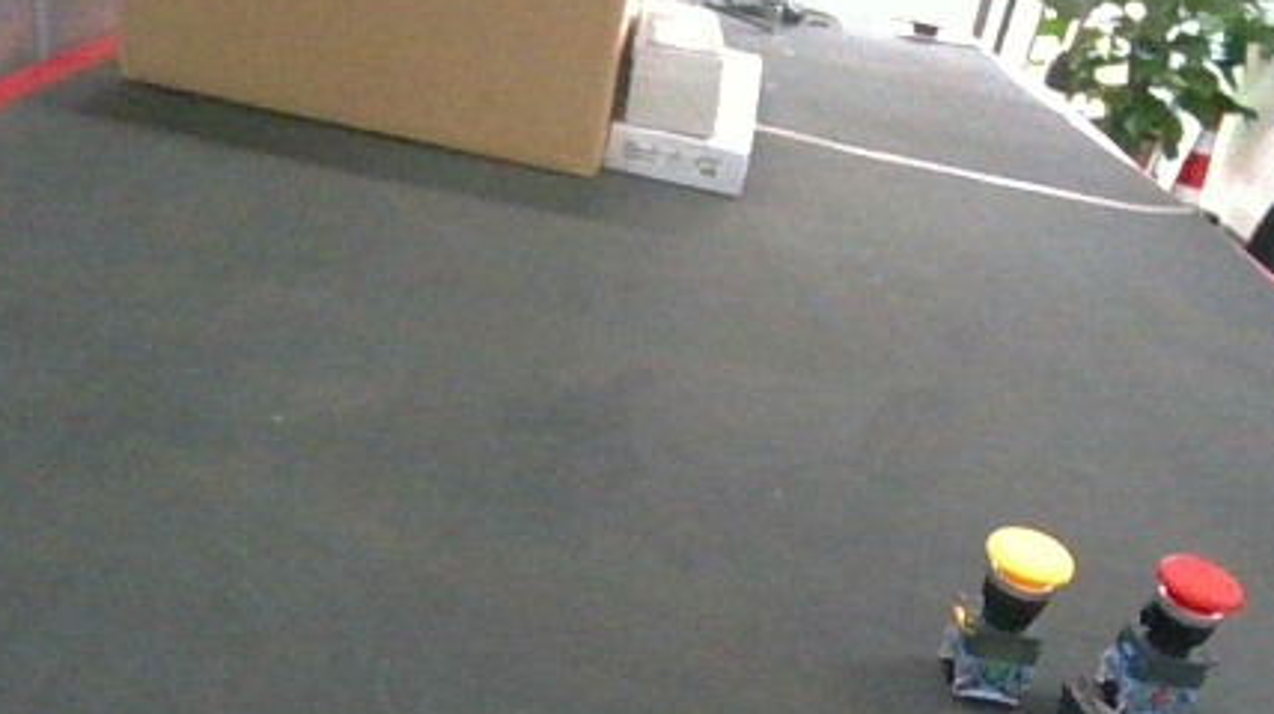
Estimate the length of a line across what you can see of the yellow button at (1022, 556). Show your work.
Physical span ≈ 3.8 cm
Edge pixels: (988, 539), (1068, 579)
Span in pixels = √((1068 - 988)² + (579 - 539)²) = 89 px
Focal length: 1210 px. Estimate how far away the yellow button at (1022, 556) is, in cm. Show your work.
Depth = focal length × physical span / span in pixels = 1210 × 3.8 / 89 = 51.7 cm
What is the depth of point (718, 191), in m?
1.19
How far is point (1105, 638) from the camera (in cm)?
62.4
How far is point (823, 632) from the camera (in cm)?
58.1
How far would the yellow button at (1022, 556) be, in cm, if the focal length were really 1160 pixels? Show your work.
Depth = focal length × physical span / span in pixels = 1160 × 3.8 / 89 = 49.5 cm
